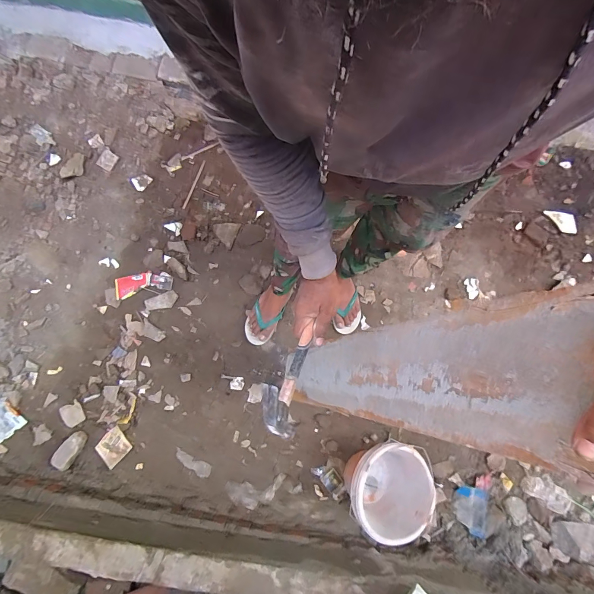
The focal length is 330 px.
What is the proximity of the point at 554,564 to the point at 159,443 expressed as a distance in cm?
134.7

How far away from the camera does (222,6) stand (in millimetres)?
228

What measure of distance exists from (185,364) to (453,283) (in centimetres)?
108.8

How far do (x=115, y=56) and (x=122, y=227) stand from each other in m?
0.894

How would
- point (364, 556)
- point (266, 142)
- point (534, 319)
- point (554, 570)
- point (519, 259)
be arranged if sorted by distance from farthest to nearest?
point (519, 259) → point (554, 570) → point (364, 556) → point (266, 142) → point (534, 319)

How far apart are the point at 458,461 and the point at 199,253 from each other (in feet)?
4.106

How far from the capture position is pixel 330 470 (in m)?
1.127

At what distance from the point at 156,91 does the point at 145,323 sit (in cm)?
111.7

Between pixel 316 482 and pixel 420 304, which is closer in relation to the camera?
pixel 316 482

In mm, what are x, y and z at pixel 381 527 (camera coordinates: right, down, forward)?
(265, 722, 1044)

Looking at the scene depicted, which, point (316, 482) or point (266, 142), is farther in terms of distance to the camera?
point (316, 482)

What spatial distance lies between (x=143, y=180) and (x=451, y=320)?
141.9cm

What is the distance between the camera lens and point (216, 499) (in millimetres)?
1071

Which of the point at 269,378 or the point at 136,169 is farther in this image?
the point at 136,169

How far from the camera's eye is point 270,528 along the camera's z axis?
1.023 metres

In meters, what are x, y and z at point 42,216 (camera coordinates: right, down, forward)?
(-1.047, -0.332, 1.372)

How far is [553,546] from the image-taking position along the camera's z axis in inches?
42.84

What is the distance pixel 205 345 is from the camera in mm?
1253

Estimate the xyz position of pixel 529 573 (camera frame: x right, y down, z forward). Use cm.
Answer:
(73.5, 87.4, 105.2)

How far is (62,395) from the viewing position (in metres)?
1.168

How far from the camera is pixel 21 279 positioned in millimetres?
1282

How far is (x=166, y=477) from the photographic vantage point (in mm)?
1104

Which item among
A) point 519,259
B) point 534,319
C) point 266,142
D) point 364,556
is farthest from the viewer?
point 519,259
